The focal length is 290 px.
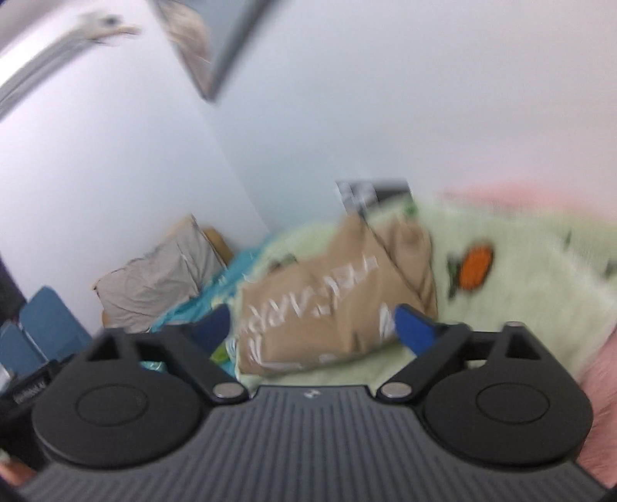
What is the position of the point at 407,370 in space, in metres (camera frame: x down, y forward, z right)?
(0.033, 0.065, 0.024)

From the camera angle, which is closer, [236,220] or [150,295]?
[150,295]

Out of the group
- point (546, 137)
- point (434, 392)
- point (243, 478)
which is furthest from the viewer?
point (546, 137)

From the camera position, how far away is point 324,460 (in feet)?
0.122

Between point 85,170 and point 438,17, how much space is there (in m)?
1.521

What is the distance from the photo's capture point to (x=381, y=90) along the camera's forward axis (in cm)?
49.8

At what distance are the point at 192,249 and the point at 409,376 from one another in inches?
49.67

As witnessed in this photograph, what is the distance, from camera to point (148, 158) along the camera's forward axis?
1210 millimetres

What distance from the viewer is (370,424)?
46mm

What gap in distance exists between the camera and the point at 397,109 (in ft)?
1.648

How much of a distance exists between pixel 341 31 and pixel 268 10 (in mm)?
234

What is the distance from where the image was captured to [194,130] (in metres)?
1.289

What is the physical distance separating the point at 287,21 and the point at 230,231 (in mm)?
1091

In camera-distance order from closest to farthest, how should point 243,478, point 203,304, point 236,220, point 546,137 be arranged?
1. point 243,478
2. point 546,137
3. point 203,304
4. point 236,220

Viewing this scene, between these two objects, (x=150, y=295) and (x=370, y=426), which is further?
(x=150, y=295)

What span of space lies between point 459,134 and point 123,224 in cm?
141.8

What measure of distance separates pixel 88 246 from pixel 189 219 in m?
0.586

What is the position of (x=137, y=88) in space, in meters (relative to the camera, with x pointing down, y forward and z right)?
(-0.767, 1.111, -0.895)

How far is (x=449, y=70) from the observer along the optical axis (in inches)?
14.42

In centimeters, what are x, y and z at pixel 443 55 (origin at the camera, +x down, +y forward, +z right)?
(-29.5, 35.6, 20.7)

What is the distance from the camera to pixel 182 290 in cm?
114.2

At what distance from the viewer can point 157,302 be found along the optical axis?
3.602ft

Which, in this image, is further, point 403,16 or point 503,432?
point 403,16
